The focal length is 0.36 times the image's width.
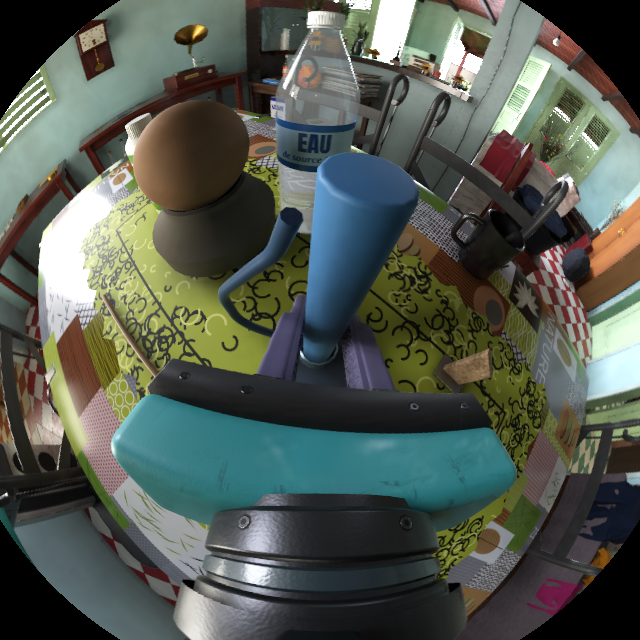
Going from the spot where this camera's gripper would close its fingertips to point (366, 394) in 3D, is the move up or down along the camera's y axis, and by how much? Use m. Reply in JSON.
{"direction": "down", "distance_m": 0.035}

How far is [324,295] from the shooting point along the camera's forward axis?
9.9 cm

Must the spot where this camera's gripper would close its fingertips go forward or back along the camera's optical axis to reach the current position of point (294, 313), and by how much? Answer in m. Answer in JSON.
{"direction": "back", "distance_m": 0.048}

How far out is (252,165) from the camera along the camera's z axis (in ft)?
1.305

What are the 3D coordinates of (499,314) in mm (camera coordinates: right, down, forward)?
(320, -10, 318)

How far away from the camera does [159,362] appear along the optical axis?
0.797 feet

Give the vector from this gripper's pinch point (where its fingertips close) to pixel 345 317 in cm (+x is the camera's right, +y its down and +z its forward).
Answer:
(0.9, 0.7, -8.9)

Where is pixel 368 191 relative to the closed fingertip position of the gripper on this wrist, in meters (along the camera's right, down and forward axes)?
(0.008, -0.024, -0.157)

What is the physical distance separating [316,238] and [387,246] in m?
0.024

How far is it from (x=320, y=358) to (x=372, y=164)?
182 mm

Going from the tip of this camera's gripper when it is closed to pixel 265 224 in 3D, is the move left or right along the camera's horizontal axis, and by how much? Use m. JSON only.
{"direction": "left", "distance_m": 0.069}

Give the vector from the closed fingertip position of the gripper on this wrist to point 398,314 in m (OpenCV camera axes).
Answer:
(0.102, 0.001, 0.088)

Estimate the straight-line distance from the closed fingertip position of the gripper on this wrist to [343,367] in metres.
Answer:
0.080

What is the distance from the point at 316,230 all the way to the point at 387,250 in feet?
0.079

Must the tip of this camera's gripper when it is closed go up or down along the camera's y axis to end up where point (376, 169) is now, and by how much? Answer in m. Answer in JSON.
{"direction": "up", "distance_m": 0.036}

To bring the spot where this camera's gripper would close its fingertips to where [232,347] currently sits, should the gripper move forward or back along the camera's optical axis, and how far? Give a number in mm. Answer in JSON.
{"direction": "forward", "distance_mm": 53}

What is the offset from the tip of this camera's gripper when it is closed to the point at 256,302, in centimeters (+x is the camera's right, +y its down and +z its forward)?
(-8.6, -1.4, 7.6)

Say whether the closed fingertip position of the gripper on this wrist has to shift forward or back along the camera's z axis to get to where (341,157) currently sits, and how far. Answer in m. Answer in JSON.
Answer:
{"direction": "back", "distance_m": 0.152}

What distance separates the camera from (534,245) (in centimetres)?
78.8

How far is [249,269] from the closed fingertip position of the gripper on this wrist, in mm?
97
